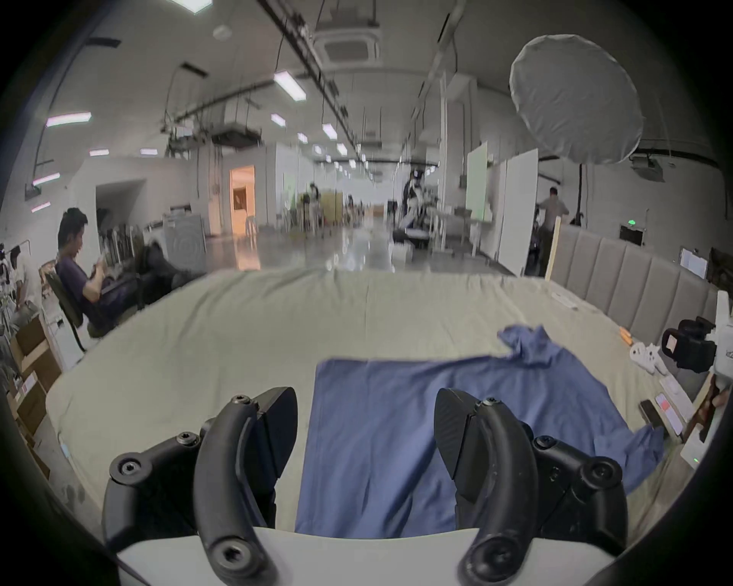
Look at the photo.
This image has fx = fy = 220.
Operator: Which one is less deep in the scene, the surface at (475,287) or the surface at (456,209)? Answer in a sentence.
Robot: The surface at (475,287) is the nearer one.
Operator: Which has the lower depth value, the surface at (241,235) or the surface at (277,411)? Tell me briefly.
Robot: The surface at (277,411).
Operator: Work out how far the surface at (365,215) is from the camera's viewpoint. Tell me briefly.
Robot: Looks like 6.80 m.
